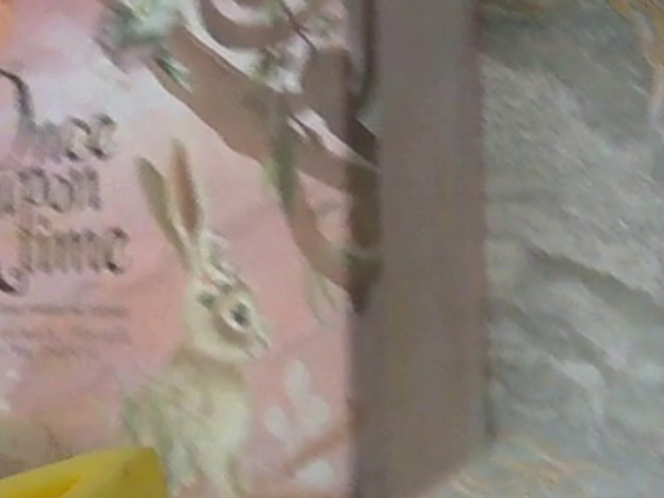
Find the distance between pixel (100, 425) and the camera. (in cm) 21.3cm
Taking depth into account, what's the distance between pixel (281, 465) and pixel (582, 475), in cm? 9.7cm
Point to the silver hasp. No silver hasp in view
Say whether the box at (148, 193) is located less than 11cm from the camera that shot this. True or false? False
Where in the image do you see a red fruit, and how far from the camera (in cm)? Red fruit not visible
